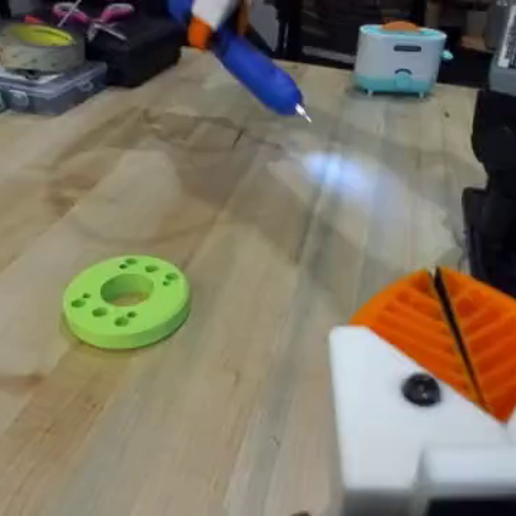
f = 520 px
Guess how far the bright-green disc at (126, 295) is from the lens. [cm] 40.3
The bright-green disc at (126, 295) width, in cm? 8.6
